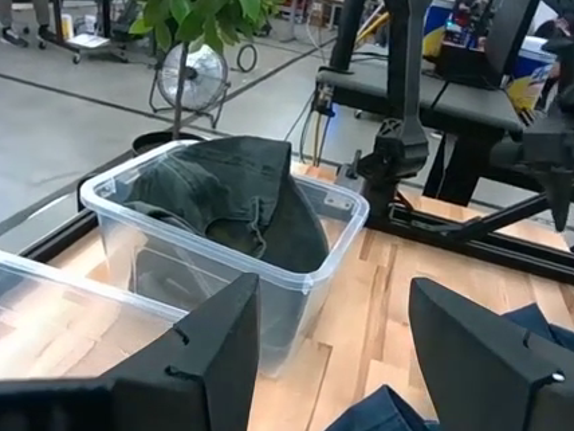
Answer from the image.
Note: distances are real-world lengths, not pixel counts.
Input: distance pixel (x=73, y=81) and pixel (x=356, y=377)
Output: Somewhere around 416.9cm.
Input: distance pixel (x=177, y=18) and pixel (x=65, y=153)
Output: Somewhere around 262.9cm.
Input: distance pixel (x=462, y=157) and pixel (x=74, y=273)
Output: Somewhere around 83.0cm.
Input: From the camera's point of view, is pixel (x=65, y=153) or pixel (x=356, y=377) farther away?
Output: Pixel (x=65, y=153) is deeper.
Input: Pixel (x=462, y=157): how much farther than pixel (x=562, y=188)?
Output: Pixel (x=462, y=157) sits 52.5cm further back.
Input: Is it pixel (x=177, y=18) or pixel (x=73, y=81) that's farther from the camera?
Output: Pixel (x=73, y=81) lies farther out.
Input: Under 84cm from the camera, pixel (x=74, y=273)? Reply YES or NO.
Output: YES
